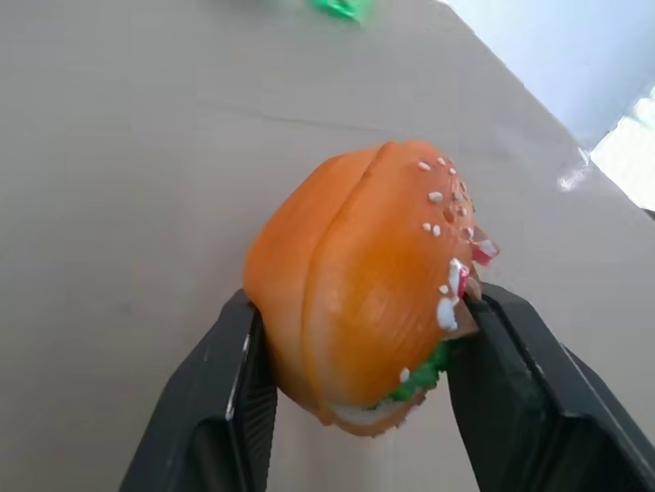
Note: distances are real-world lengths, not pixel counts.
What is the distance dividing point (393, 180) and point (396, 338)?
28 millimetres

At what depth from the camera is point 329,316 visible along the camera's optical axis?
2.52 inches

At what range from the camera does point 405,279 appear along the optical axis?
0.065m

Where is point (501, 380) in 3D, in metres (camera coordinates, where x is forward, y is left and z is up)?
(0.063, -0.028, -0.021)

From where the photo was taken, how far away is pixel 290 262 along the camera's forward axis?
7.0 cm

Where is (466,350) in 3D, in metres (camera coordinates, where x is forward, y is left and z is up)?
(0.072, -0.026, -0.018)

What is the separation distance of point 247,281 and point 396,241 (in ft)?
0.096

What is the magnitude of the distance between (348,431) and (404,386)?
0.013 meters

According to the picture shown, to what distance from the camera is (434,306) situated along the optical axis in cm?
6.6

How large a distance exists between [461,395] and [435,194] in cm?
3.7

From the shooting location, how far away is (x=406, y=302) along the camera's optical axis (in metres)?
0.065

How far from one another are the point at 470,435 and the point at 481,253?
0.035 meters

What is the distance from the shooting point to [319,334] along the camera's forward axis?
0.213 feet

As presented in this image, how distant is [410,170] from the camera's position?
76mm

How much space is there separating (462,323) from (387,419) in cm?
2.1

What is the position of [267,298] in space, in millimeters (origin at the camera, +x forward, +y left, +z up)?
(72, 10, -9)

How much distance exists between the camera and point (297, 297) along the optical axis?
6.8 centimetres

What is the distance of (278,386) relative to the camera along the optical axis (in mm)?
73
